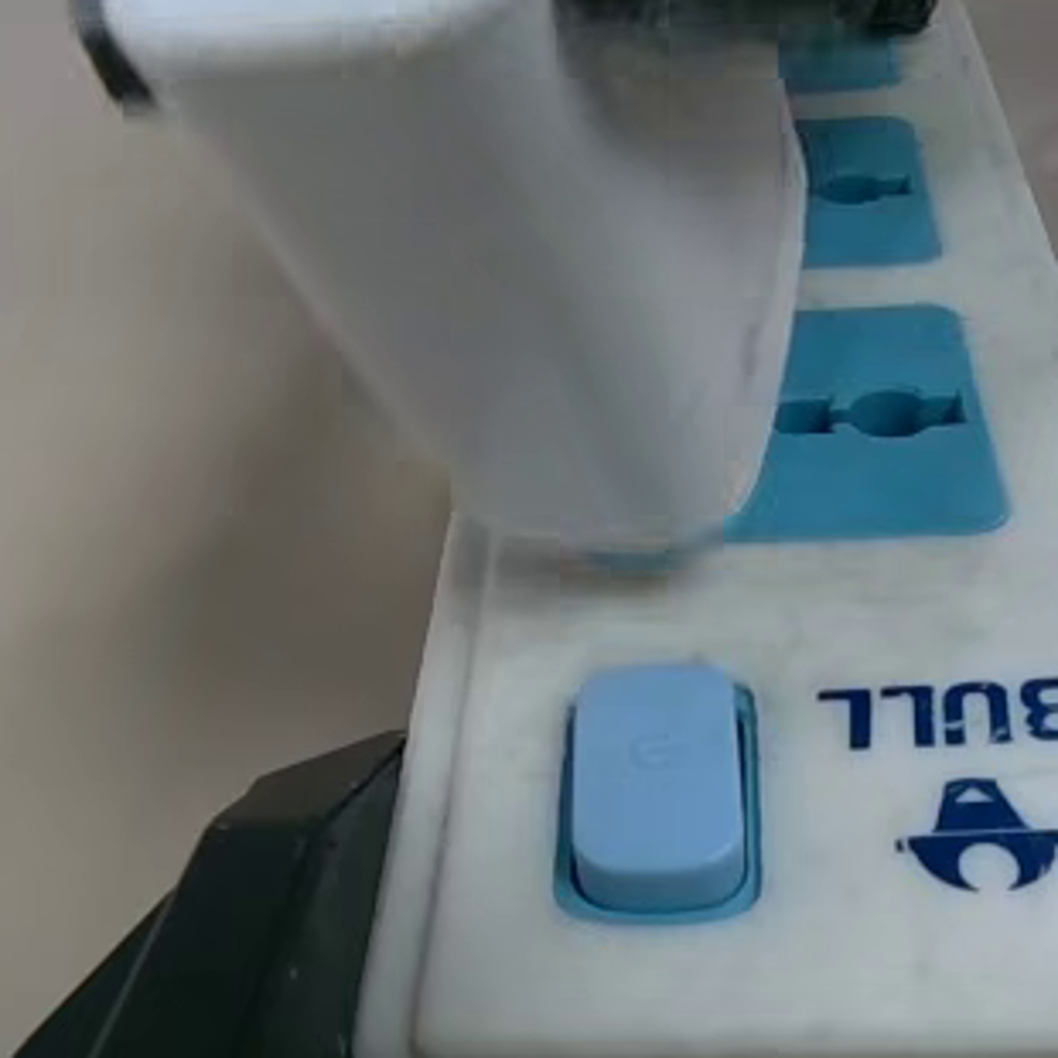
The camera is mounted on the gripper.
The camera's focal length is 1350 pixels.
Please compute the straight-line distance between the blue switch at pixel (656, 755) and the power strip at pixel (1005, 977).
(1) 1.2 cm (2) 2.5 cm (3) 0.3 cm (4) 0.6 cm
2
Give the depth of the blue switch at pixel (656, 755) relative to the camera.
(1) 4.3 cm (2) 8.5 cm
2
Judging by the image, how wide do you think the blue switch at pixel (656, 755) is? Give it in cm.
1.1 cm
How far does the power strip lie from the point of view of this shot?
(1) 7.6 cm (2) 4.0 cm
1
